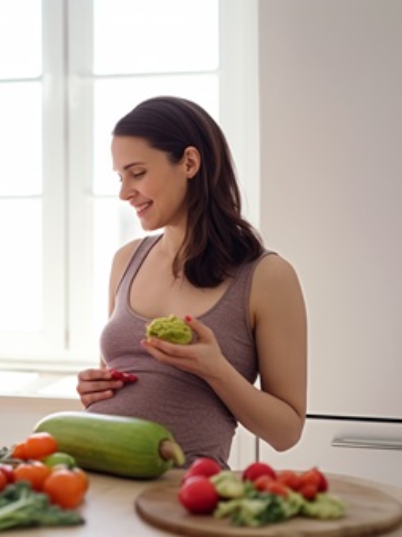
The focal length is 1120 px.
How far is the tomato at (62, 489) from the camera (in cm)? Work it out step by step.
Opposite edges: (43, 488), (86, 488)
True size ≈ 6.3 cm
Size in pixels = 86 - 43 = 43 px
Depth = focal length * true size / size in pixels = 1120 * 6.3 / 43 = 164.1 cm
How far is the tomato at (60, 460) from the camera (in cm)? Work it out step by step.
Opposite edges: (42, 460), (75, 460)
True size ≈ 5.1 cm
Size in pixels = 75 - 42 = 33 px
Depth = focal length * true size / size in pixels = 1120 * 5.1 / 33 = 173.1 cm
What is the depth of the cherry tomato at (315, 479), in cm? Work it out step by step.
Opposite edges: (301, 473), (327, 489)
True size ≈ 4.3 cm
Size in pixels = sqrt((327 - 301)^2 + (489 - 473)^2) = 31 px
Depth = focal length * true size / size in pixels = 1120 * 4.3 / 31 = 155.4 cm
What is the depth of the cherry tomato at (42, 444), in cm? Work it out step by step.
Opposite edges: (23, 446), (57, 446)
True size ≈ 5.4 cm
Size in pixels = 57 - 23 = 34 px
Depth = focal length * true size / size in pixels = 1120 * 5.4 / 34 = 177.9 cm
